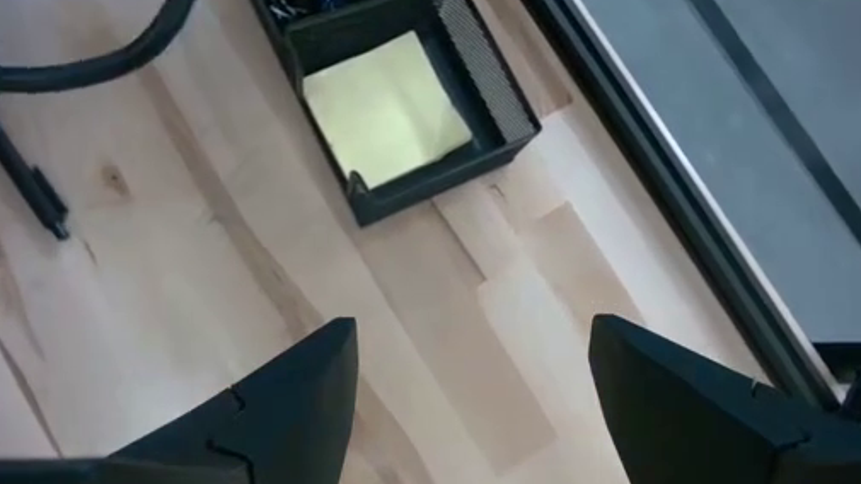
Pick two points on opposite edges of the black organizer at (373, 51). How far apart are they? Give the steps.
Physical span ≈ 11.2 cm
Edge pixels: (295, 89), (473, 4)
Apparent span = √((473 - 295)² + (89 - 4)²) = 197 px
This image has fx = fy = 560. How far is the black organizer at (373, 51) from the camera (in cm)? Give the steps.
Depth = focal length × physical span / apparent span = 560 × 11.2 / 197 = 31.8 cm
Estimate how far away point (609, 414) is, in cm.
9.8
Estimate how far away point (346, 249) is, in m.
0.313
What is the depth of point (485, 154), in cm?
32.1
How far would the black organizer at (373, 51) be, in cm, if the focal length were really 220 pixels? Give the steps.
Depth = focal length × physical span / apparent span = 220 × 11.2 / 197 = 12.5 cm
